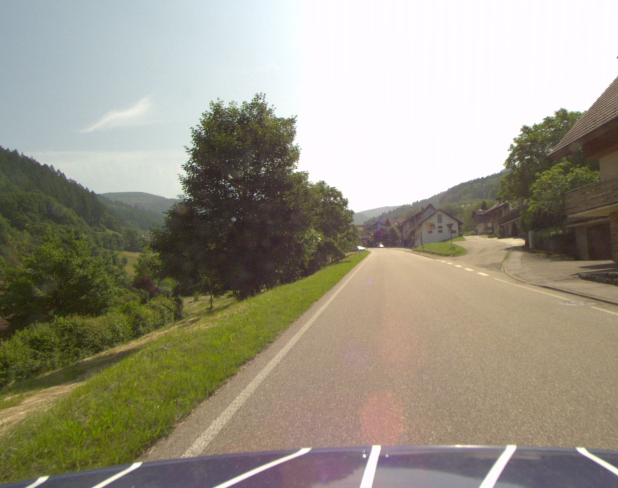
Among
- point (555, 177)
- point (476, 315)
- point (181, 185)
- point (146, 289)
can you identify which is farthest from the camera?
point (146, 289)

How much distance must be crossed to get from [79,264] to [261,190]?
18099 mm

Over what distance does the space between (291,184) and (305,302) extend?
9938 mm

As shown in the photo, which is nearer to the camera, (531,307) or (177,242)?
(531,307)

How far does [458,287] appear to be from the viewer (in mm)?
14016

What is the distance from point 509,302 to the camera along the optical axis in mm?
10093

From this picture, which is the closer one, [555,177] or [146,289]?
[555,177]

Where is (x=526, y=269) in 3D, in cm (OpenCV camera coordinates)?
(1110, 129, 1865)

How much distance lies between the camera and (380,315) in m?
9.24

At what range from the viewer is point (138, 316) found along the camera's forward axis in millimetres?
33282

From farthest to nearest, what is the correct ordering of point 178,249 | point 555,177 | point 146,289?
1. point 146,289
2. point 555,177
3. point 178,249

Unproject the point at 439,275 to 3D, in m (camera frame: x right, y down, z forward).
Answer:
(6.65, 1.59, 19.11)

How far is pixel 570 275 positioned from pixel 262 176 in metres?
15.0

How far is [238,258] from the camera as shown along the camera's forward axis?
1887cm

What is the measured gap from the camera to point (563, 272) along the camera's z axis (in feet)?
50.0

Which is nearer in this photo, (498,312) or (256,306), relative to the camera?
(498,312)

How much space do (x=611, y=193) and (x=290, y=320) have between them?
15661 mm

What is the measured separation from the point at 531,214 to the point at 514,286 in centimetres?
1695

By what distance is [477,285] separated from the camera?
14423mm

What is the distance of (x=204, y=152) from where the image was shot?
1967cm

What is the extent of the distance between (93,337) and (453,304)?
2332cm

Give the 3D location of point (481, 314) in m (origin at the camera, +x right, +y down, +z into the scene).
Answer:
(3.99, 1.62, 8.56)

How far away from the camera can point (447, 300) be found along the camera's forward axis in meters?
10.9
